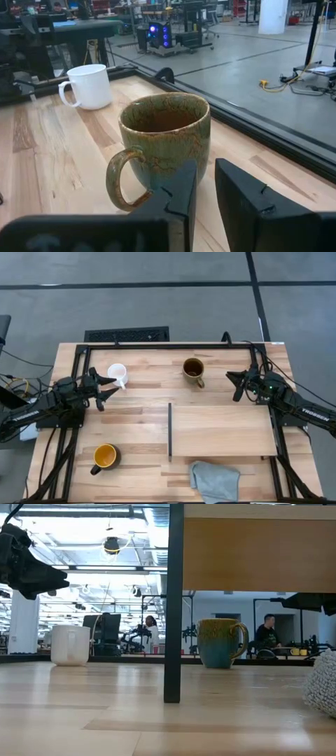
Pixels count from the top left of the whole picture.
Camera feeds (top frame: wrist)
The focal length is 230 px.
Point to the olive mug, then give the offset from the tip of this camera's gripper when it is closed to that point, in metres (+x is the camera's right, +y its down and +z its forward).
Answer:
[162,143], offset (-0.023, -0.003, 0.107)

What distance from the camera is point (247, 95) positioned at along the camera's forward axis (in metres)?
2.85

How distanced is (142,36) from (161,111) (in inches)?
221.14

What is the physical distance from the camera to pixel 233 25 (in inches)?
258.02

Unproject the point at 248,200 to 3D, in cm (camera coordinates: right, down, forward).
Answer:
(2.3, 2.2, 6.4)

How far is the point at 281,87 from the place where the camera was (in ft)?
9.72

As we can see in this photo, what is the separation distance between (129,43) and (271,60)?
367.0cm

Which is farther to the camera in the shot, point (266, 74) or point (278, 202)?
point (266, 74)

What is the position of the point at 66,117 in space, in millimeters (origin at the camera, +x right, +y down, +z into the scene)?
(-229, -18, 532)

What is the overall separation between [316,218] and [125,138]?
0.21 meters

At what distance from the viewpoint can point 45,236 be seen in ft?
0.12

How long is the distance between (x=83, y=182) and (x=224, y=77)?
3479mm

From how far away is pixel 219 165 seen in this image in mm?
95

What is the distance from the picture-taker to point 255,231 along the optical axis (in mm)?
59

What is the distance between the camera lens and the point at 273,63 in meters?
3.94

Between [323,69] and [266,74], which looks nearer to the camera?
[323,69]

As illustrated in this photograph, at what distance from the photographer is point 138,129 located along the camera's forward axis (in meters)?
0.28

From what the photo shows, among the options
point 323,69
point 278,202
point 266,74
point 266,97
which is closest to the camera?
point 278,202
